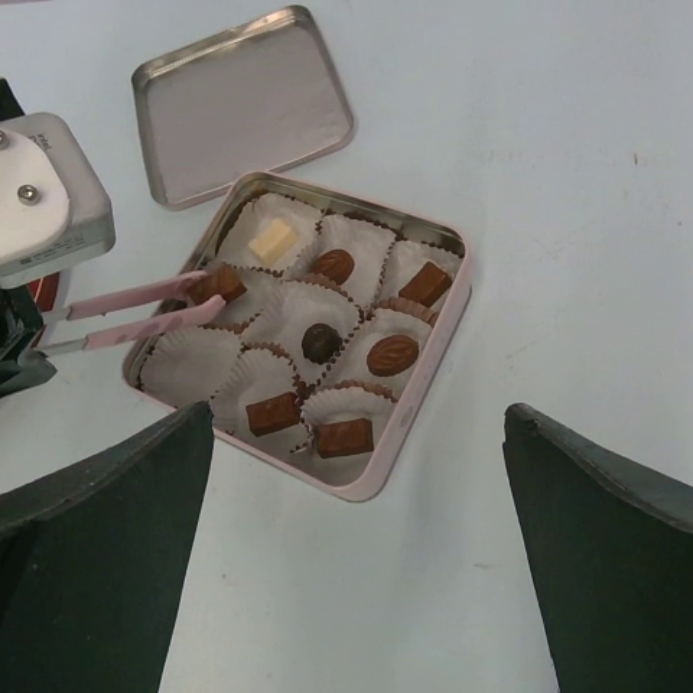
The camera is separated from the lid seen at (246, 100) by 512 mm.
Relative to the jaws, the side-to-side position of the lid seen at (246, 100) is 103 mm left.
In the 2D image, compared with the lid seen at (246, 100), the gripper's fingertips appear lower.
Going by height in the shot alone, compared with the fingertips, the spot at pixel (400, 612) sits lower.
